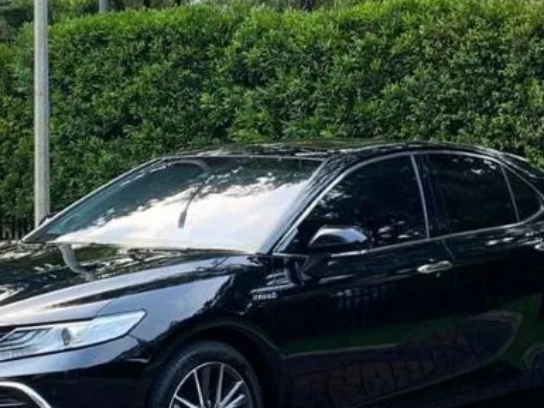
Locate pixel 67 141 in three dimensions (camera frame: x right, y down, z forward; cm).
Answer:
(-243, -74, 1534)

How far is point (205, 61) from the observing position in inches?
558

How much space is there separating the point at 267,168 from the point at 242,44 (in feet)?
24.5

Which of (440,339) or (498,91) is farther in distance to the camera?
(498,91)

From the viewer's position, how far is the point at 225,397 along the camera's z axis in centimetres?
538

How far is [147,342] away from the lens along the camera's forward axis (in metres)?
5.09

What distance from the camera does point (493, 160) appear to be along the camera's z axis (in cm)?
725

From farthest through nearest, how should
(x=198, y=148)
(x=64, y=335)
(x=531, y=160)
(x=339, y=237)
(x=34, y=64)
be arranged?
(x=34, y=64) → (x=531, y=160) → (x=198, y=148) → (x=339, y=237) → (x=64, y=335)

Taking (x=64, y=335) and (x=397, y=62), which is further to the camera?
(x=397, y=62)

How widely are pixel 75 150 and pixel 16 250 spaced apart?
918 cm

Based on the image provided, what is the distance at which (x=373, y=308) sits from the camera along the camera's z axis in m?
6.00

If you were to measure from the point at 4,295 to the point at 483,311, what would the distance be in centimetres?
252

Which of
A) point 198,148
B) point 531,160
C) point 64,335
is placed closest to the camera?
point 64,335

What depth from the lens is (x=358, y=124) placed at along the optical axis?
1275 centimetres

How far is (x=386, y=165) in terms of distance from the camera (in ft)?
21.4

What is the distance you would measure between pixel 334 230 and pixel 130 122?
9.30 m

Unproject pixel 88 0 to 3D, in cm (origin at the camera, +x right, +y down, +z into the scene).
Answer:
(-512, -566, 3614)

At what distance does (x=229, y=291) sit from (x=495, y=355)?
5.92ft

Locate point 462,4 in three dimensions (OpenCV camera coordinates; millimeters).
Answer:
(1778, -1858, 12255)

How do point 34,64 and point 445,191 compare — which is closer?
point 445,191

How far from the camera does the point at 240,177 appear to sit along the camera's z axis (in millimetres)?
6370

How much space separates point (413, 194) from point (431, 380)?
0.95 m

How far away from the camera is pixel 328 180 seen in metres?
6.23
